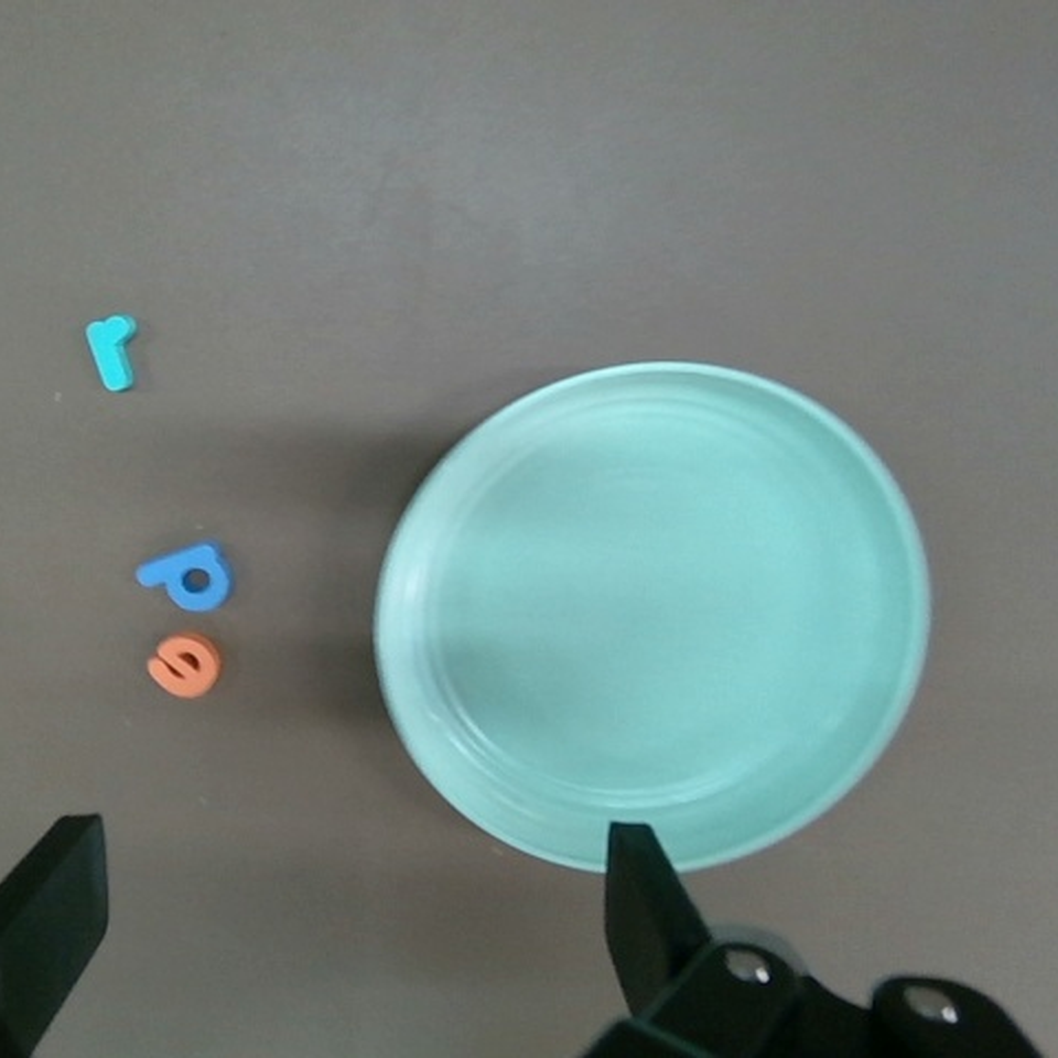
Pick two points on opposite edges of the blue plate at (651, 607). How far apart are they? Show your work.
Actual span ≈ 19.9 cm
Edge pixels: (375, 617), (926, 617)
Span in pixels = 926 − 375 = 551 px
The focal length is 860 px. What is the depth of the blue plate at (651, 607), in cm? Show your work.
Distance from the camera = focal length × actual span ÷ span in pixels = 860 × 19.9 ÷ 551 = 31.1 cm
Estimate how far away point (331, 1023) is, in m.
0.39
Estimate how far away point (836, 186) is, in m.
0.29
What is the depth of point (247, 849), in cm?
36.8
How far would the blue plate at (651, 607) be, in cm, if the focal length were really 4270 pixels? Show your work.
Distance from the camera = focal length × actual span ÷ span in pixels = 4270 × 19.9 ÷ 551 = 154.2 cm
